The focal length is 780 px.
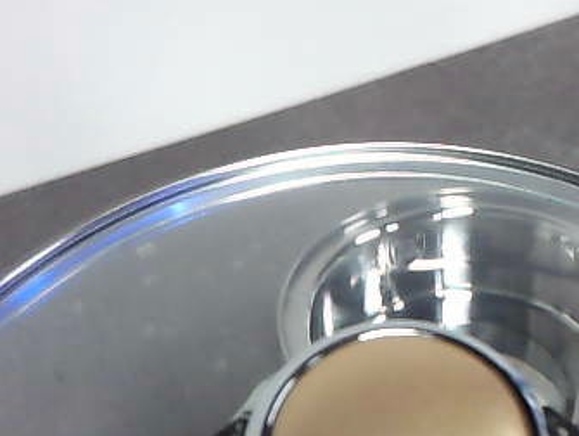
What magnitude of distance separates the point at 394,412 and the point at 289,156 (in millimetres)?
116

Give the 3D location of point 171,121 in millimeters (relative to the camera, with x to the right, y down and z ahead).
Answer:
(-128, -105, 908)

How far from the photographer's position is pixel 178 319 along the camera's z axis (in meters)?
0.197

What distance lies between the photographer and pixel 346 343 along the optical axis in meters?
0.111

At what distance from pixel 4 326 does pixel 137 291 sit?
0.029m

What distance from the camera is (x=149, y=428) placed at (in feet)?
0.625

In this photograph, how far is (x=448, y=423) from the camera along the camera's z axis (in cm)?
9.8

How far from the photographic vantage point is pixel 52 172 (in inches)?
35.11

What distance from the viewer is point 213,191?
0.204m

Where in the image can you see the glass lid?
(92, 364)

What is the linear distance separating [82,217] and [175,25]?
0.716 feet

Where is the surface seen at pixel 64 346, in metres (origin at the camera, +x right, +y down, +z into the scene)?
(-0.051, 0.030, 0.189)

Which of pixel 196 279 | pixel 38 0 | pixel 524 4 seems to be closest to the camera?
pixel 196 279

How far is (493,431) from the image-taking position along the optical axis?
9.6 centimetres

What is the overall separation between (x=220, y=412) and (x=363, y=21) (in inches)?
30.87

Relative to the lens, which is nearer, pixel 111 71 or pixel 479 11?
pixel 111 71

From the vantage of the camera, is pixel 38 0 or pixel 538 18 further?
pixel 538 18

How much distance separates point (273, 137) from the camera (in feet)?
2.936
